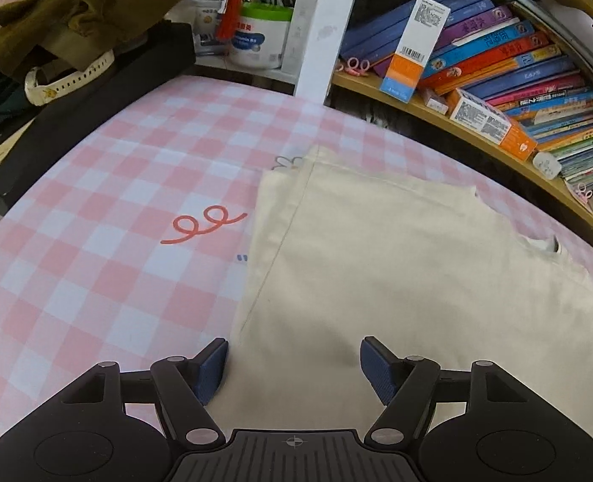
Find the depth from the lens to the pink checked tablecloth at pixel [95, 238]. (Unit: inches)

7.3 inches, roughly.

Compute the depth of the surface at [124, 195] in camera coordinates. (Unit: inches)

It's roughly 8.5 inches from the lens.

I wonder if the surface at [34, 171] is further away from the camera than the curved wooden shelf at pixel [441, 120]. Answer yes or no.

no

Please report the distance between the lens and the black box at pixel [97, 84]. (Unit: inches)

About 10.2 inches.

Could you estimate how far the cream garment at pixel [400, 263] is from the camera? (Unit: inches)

The cream garment at pixel [400, 263] sits about 9.0 inches away.

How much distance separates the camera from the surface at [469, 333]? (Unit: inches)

It's about 7.8 inches away.

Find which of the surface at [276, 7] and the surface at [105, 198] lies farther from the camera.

the surface at [276, 7]

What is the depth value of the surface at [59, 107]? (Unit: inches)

Roughly 9.2 inches from the viewpoint.

